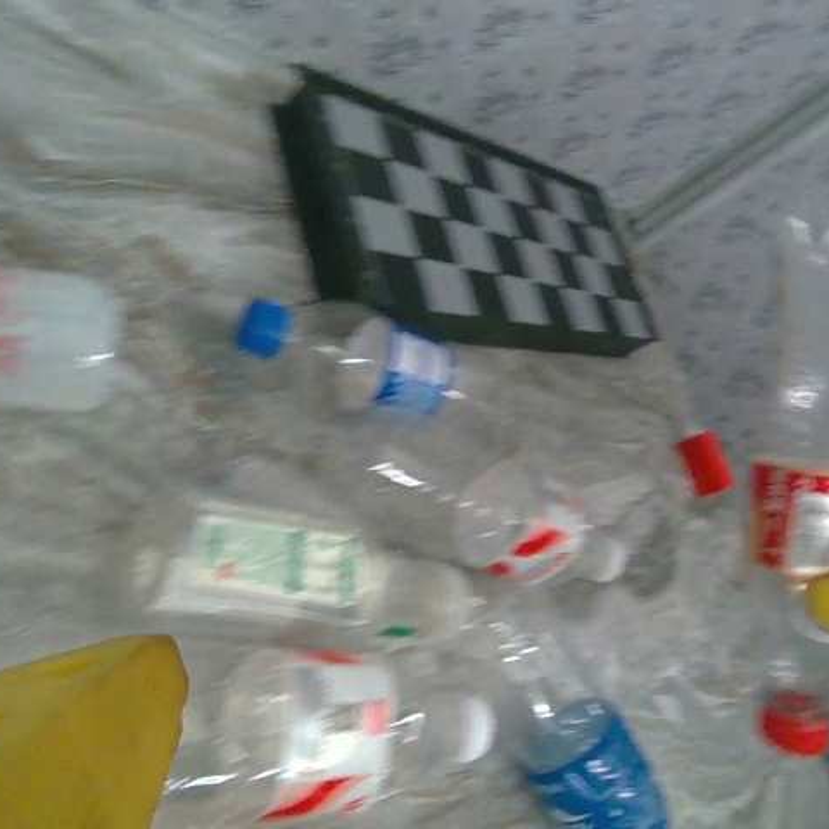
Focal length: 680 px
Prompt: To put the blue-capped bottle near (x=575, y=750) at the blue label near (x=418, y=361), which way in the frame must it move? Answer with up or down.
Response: Up

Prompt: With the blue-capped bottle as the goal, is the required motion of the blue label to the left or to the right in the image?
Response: Right

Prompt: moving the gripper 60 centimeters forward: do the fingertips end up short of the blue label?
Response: No

